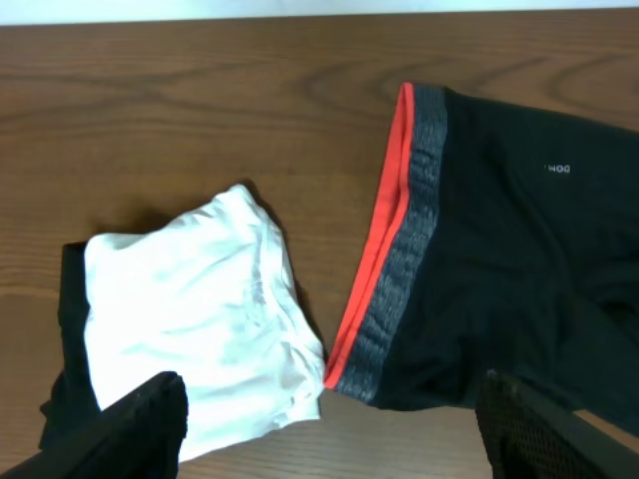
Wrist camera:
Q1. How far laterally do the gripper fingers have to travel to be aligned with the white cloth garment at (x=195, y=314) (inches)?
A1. Left 5.0 in

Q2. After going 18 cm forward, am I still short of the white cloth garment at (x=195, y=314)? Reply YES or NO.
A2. YES

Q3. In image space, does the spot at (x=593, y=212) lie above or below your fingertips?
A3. Above

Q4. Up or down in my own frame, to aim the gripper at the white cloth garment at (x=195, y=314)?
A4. Down

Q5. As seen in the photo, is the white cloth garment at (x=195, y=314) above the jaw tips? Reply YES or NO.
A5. YES

